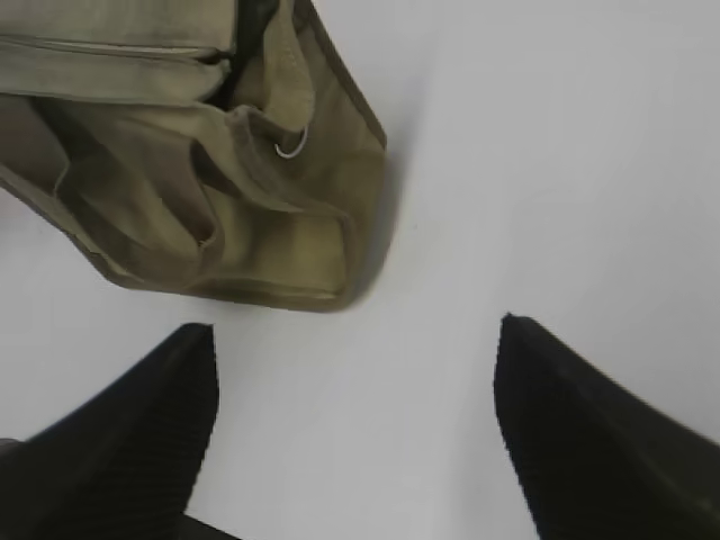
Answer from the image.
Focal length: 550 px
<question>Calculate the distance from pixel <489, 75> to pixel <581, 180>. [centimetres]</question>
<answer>12.2 cm</answer>
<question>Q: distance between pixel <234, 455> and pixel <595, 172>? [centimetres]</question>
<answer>32.1 cm</answer>
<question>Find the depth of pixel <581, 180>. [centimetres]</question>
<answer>38.7 cm</answer>
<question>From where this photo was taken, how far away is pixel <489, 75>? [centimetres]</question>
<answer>45.0 cm</answer>
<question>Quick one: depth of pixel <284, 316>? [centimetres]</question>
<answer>42.1 cm</answer>
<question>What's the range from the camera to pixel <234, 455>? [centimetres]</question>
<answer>39.0 cm</answer>
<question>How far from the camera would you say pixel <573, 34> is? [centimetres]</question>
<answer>44.0 cm</answer>
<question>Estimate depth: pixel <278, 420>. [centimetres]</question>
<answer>39.0 cm</answer>
